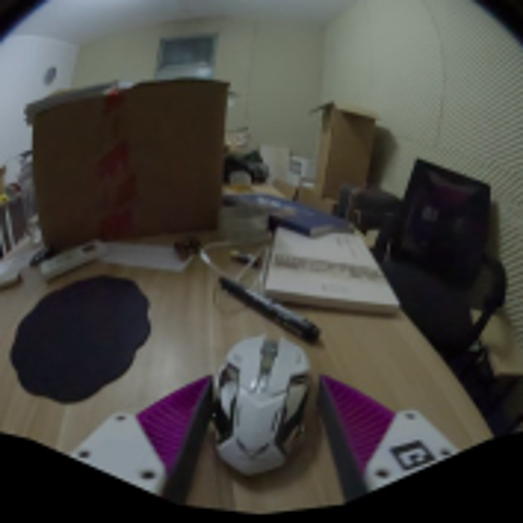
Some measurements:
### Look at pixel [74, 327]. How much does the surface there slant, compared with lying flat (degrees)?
0

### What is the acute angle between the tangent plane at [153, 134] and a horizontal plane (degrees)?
90

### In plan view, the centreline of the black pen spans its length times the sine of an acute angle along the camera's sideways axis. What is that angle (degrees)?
50

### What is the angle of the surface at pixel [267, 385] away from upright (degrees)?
87

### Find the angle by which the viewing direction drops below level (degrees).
27

